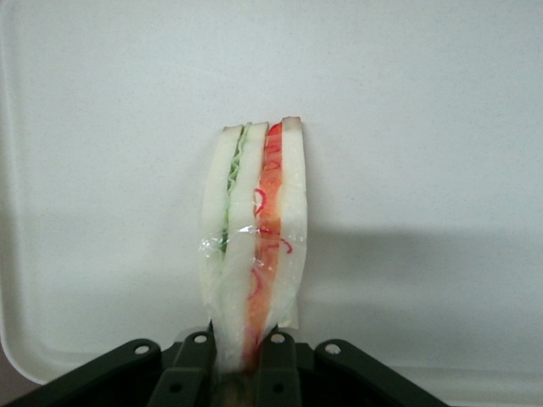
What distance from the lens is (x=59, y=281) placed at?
0.224 m

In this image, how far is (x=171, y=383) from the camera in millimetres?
88

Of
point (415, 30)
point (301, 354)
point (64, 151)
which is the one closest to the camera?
point (301, 354)

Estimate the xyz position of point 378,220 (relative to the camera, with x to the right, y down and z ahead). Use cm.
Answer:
(6.5, 0.8, 20.5)

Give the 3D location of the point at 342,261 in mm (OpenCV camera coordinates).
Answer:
(44, 34, 210)

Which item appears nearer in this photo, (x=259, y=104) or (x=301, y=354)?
(x=301, y=354)

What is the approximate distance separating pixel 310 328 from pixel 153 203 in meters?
0.132

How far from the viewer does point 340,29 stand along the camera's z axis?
194mm

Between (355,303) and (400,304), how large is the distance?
0.028m

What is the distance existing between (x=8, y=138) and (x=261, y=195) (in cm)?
18.1

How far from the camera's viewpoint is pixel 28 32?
0.671ft

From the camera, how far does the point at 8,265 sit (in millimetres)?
224

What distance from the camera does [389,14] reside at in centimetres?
19.1

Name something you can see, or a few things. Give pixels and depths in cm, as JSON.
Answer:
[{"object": "sandwich", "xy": [255, 246], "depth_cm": 13.8}]

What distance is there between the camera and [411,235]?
0.673ft

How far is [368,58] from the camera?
195 mm

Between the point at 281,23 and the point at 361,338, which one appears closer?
the point at 281,23

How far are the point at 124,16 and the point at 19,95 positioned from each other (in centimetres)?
8.5
